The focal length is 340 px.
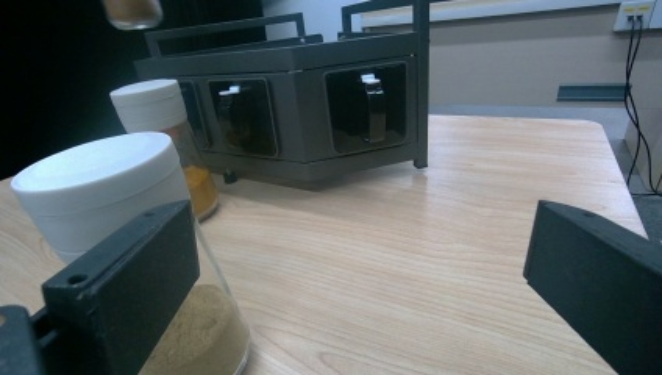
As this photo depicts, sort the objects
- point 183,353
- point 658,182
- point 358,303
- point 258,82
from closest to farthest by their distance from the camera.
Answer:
point 183,353, point 358,303, point 258,82, point 658,182

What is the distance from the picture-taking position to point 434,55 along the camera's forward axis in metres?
1.55

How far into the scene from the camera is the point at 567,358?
167mm

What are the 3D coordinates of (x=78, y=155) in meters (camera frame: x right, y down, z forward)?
(-0.099, -0.013, 0.133)

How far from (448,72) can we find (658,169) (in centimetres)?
87.1

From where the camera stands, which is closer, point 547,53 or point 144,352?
point 144,352

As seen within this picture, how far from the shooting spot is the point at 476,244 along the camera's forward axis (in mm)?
256

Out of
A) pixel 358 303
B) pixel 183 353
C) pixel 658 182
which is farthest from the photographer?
pixel 658 182

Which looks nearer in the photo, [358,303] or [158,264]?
[158,264]

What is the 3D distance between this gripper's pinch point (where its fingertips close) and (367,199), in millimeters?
232

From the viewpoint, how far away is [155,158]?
0.13 metres

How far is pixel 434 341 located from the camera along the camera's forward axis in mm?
187

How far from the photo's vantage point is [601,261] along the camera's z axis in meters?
0.07

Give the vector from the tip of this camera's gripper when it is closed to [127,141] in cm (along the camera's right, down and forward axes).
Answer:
(-9.4, -2.6, 3.0)

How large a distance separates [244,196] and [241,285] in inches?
5.95

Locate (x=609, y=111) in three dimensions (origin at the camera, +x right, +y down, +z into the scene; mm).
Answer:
(1081, -297, 1303)

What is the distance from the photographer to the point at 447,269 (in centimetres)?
23.7

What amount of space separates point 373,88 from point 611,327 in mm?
262

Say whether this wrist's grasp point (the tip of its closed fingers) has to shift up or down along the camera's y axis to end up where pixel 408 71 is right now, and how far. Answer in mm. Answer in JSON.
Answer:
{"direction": "up", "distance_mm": 115}

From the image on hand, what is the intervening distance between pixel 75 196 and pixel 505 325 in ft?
0.69

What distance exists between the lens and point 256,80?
0.32m

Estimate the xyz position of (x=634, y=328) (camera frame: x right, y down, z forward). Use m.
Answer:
(0.056, 0.026, 0.062)

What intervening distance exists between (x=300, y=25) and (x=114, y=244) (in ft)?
1.86

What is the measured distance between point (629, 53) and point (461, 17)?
598 millimetres

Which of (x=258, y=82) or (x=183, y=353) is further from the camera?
(x=258, y=82)

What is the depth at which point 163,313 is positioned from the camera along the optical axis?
0.251ft

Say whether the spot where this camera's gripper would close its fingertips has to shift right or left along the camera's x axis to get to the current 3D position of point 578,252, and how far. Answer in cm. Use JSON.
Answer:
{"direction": "right", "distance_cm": 4.5}
